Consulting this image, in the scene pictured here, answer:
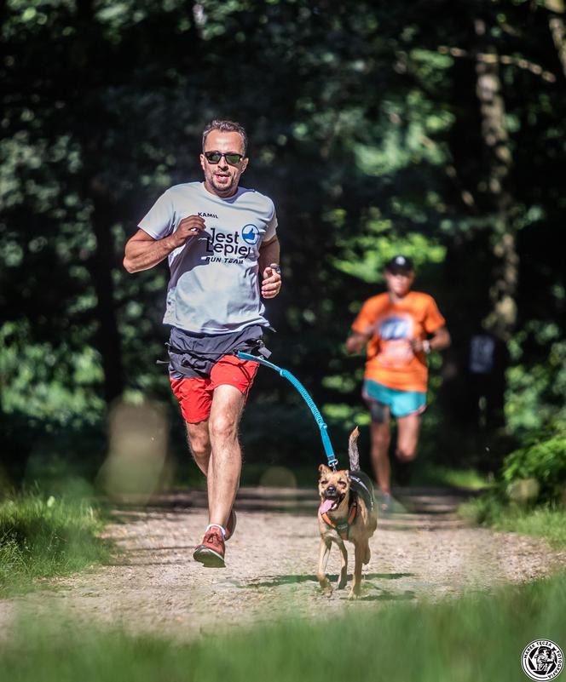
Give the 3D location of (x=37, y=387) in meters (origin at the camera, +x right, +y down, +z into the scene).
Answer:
(-3.88, 0.74, 40.84)

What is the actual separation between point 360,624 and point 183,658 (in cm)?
101

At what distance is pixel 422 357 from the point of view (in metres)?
20.9

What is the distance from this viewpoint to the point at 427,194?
3706 cm

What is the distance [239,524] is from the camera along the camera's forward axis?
19922 millimetres

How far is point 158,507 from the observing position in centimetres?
2212

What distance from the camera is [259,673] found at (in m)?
7.84

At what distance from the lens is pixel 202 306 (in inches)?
493

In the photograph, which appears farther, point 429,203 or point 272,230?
point 429,203

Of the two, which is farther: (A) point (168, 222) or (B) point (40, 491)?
(B) point (40, 491)

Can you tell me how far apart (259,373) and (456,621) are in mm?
25976

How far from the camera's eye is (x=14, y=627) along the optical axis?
30.0ft

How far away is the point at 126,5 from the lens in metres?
32.8

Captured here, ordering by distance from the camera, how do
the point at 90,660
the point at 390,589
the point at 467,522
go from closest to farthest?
the point at 90,660, the point at 390,589, the point at 467,522

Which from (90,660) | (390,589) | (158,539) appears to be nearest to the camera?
(90,660)

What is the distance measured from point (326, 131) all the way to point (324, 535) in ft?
75.2

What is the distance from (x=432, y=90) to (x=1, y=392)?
8.40m

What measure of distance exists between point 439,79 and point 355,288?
557cm

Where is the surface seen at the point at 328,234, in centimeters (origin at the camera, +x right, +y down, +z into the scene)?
(62, -144, 3506)

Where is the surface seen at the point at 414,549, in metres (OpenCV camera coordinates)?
(0.82, 1.29, 16.05)

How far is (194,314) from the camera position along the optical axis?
12586 mm

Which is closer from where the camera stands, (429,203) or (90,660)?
(90,660)

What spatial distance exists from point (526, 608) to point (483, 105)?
26.9 meters
